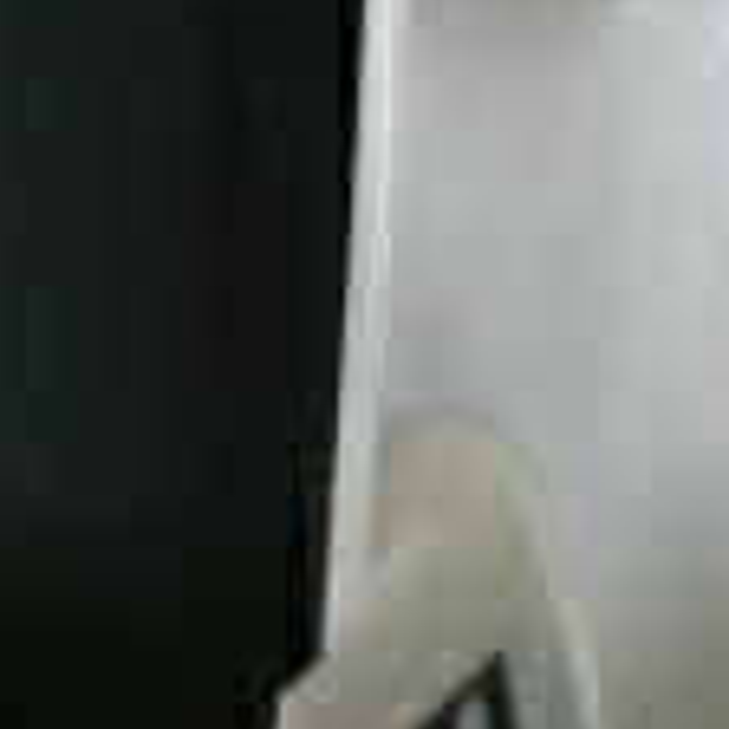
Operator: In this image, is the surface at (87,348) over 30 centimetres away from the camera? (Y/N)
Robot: N.
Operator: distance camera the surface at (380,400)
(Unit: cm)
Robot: 13.8 centimetres.
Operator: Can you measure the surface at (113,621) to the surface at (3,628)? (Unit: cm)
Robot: 1.5 centimetres.
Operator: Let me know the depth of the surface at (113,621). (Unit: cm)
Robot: 14.2 centimetres.
